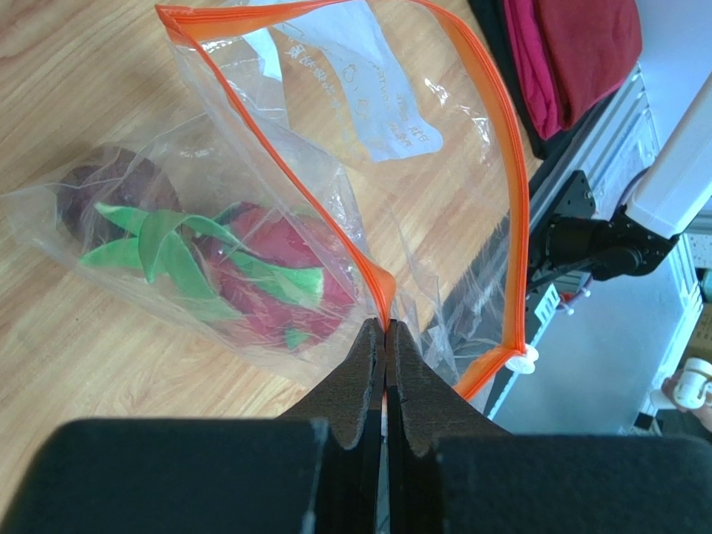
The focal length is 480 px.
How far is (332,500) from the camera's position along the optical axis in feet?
0.134

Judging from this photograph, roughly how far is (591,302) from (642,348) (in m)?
0.229

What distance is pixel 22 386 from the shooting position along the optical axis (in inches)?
11.04

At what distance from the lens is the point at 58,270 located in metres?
0.283

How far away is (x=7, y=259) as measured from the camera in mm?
269

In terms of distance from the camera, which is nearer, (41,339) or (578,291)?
(41,339)

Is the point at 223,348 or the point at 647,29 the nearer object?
the point at 223,348

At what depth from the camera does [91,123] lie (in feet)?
0.929

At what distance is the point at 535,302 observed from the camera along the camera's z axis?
0.568 metres

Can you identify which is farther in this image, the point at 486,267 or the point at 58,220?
the point at 486,267

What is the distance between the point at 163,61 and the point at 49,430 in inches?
9.05

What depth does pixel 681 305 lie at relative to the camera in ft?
2.910

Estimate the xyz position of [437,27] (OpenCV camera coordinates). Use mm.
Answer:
(73, -215, 427)

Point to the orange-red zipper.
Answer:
(514,189)

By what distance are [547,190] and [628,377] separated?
0.419 metres

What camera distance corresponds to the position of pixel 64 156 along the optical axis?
10.95 inches

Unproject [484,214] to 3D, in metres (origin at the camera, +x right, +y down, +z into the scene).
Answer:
(0.137, -0.055, 0.501)

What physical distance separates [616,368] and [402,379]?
0.778m
